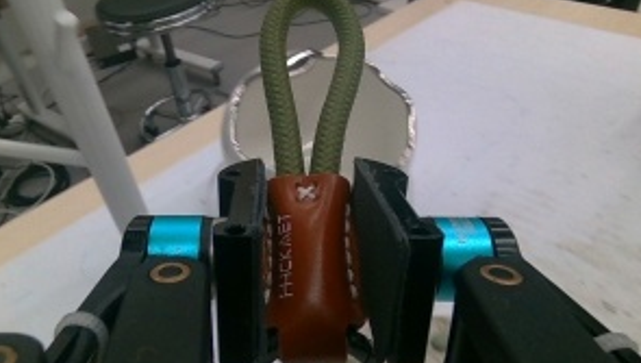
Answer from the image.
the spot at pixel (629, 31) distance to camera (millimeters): 604
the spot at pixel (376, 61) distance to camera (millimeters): 579
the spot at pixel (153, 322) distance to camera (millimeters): 60
